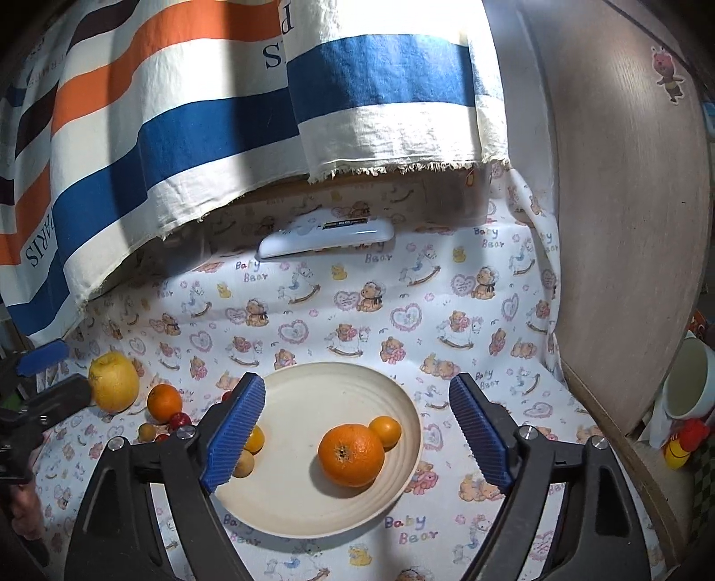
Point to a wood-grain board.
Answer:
[626, 224]

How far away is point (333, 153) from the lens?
19.2cm

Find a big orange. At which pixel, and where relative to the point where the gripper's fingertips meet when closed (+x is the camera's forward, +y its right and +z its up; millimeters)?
(351,456), offset (41, -5, -72)

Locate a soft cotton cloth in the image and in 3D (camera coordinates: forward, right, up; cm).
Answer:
[358, 313], at (31.0, 0.1, -1.4)

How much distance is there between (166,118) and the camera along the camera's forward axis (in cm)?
15.7

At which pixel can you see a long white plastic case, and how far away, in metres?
(326, 239), 0.261 metres

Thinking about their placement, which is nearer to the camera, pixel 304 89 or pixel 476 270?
pixel 304 89

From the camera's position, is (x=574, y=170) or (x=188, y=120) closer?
(x=188, y=120)

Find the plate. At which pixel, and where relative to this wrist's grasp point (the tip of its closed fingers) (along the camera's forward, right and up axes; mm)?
(402, 452), offset (73, 37, -89)

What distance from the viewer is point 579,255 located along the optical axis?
0.23m

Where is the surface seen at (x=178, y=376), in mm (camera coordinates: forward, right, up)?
(325, -259, -109)

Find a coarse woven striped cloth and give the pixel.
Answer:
(224, 112)

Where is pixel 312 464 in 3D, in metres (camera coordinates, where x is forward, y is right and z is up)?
(0.203, -0.039, -0.139)

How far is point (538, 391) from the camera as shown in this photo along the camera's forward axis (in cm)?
26.1

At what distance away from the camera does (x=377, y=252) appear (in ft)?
0.91

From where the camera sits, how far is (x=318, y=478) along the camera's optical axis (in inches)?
7.48

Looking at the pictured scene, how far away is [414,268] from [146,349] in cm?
39.9

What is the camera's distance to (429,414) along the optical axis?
24.8cm

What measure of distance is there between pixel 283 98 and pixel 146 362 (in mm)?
415

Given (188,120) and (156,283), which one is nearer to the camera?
(188,120)

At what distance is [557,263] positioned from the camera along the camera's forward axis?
25.0 centimetres

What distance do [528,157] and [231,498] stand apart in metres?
0.49

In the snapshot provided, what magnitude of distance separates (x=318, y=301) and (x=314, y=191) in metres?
0.18
